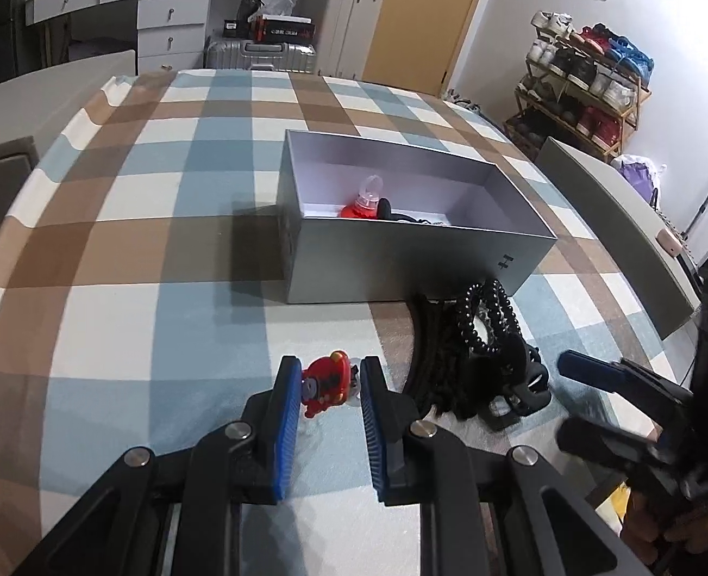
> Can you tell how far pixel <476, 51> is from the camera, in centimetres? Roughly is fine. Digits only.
189
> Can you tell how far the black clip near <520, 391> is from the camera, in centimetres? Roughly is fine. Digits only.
16
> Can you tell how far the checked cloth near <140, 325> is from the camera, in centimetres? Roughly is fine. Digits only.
16
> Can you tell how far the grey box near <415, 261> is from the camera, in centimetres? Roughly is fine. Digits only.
19
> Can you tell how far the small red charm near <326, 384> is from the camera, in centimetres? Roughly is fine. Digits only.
12
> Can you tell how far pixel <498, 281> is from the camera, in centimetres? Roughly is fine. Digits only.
22
